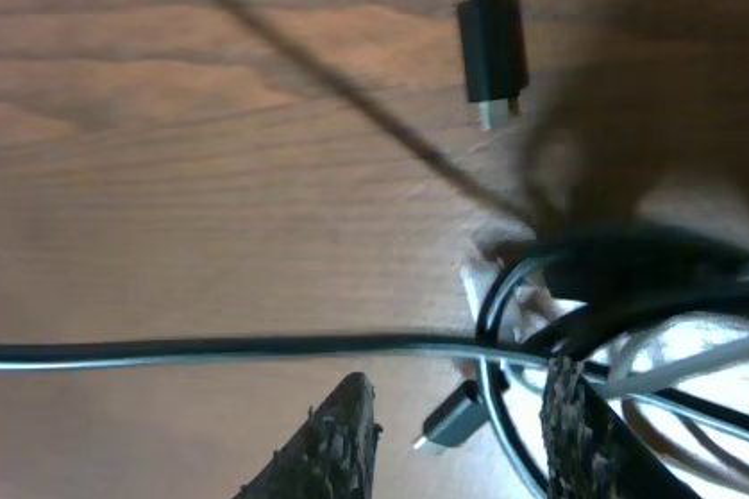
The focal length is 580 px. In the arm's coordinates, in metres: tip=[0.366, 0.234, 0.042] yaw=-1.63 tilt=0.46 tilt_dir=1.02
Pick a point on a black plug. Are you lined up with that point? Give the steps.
Black plug: at (488, 13)
Where the gripper would land: (530, 322)
Error right in the image ≈ -0.009 m
Error up in the image ≈ 0.071 m
Image right, in the arm's axes = (cos(yaw), sin(yaw)) = (cos(-1.63), sin(-1.63)) = (-0.059, -0.998)
Image up, in the arm's axes = (-sin(yaw), cos(yaw)) = (0.998, -0.059)
Move = error right × image right + error up × image up = -0.009 × (-0.059, -0.998) + 0.071 × (0.998, -0.059) = (0.071, 0.005) m
Goal = tip + move = (0.366, 0.234) + (0.071, 0.005) = (0.437, 0.239) m
Distance to move = √(0.071² + 0.005²) = 0.071 m
Lined up (within 0.02 m)? 0.071 ≥ 0.02, so no
